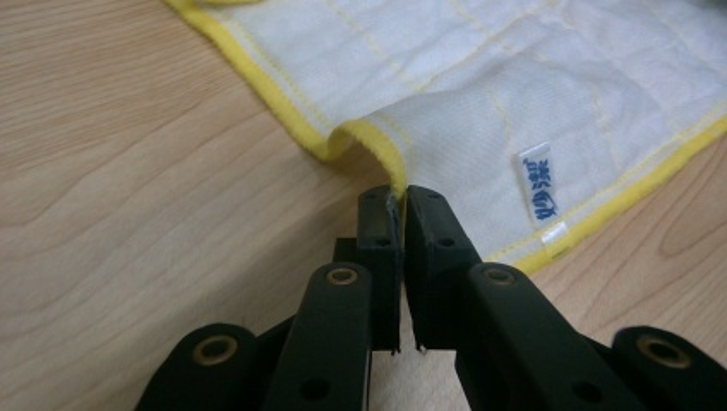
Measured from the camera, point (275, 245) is 11 cm away.
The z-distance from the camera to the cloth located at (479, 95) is 13 cm.
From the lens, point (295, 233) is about 11 cm away.
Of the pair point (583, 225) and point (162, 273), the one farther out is point (583, 225).
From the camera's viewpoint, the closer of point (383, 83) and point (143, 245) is point (143, 245).
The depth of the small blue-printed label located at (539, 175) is 13 cm.
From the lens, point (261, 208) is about 12 cm away.
